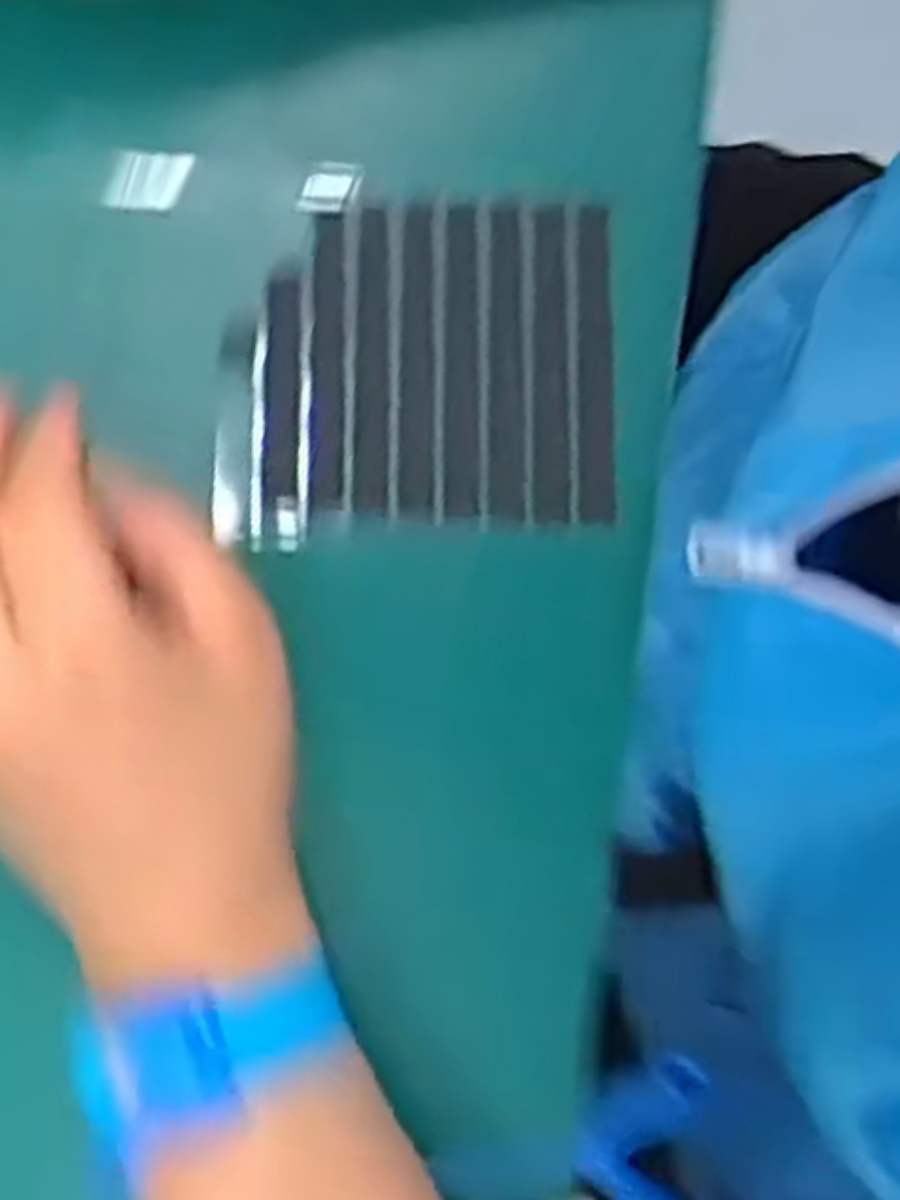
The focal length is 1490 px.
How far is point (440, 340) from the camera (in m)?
0.39
